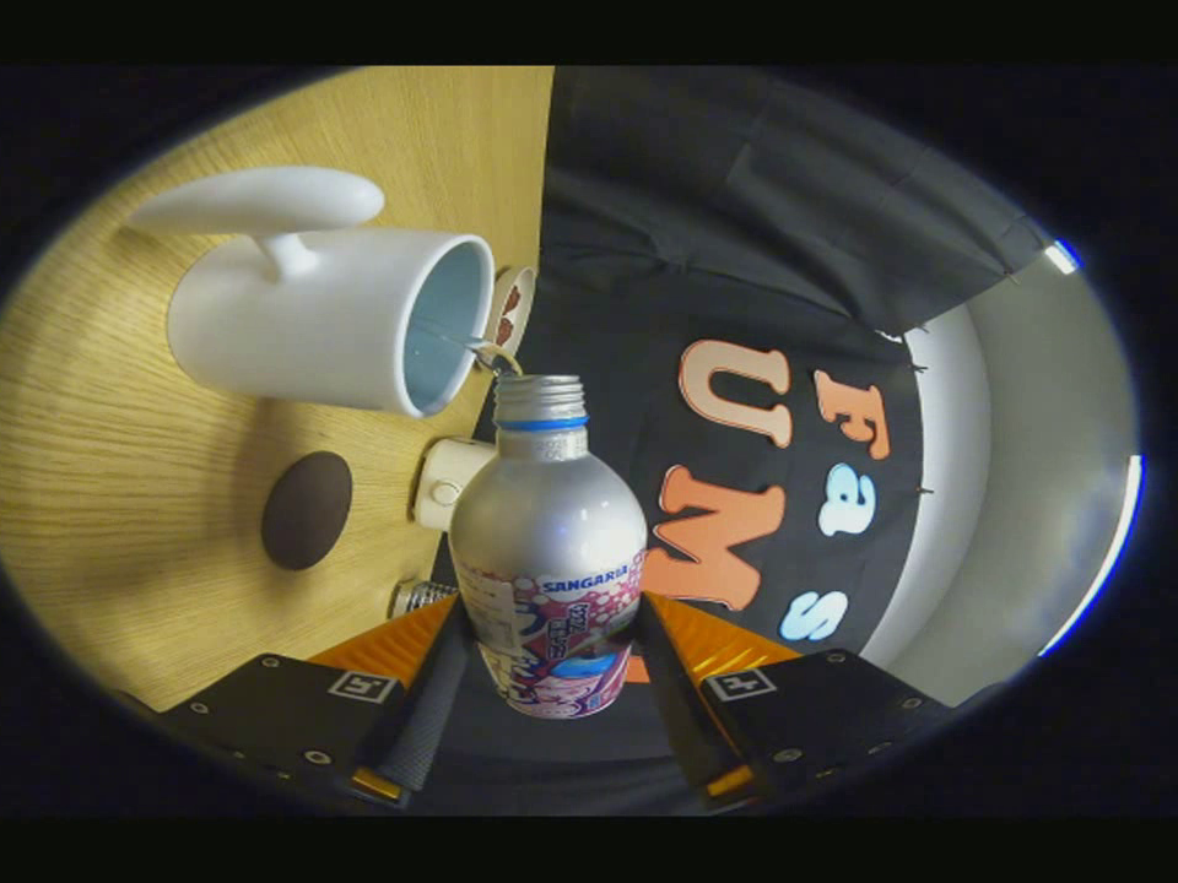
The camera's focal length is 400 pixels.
the bottle at column 550, row 519 physical width	5.8 cm
range to the dark brown round coaster	19.3 cm
the bottle at column 550, row 519 depth estimate	10.4 cm
